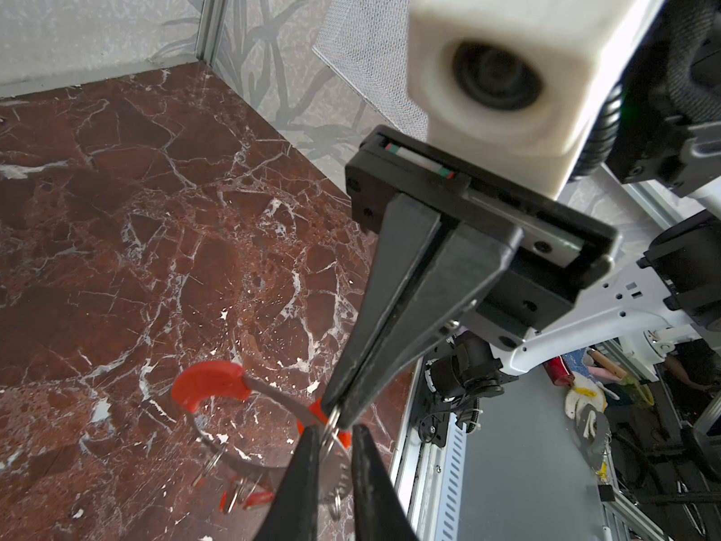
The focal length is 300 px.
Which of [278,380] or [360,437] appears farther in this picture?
[278,380]

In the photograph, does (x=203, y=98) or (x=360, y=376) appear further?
(x=203, y=98)

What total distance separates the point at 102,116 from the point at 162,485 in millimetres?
490

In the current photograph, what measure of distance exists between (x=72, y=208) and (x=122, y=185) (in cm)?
7.0

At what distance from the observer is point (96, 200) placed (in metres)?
0.372

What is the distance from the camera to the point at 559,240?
0.366ft

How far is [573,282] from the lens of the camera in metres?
0.119

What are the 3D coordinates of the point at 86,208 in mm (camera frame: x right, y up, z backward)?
(-352, 74, -360)

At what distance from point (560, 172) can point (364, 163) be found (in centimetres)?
6.6

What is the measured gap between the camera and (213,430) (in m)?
0.332

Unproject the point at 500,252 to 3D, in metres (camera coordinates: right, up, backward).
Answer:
(0.046, 0.005, -0.105)

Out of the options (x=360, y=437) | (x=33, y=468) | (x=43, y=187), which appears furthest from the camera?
(x=43, y=187)

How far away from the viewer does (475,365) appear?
464 millimetres

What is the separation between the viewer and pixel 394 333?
0.106 metres

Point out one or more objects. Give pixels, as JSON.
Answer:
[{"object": "keyring", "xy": [233, 461]}, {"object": "red sleeve", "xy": [209, 378]}, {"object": "flat silver key", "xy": [334, 468]}]

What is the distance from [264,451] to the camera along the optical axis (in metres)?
0.353

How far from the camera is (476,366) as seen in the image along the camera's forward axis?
0.463 metres

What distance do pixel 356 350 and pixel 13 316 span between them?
0.385 m
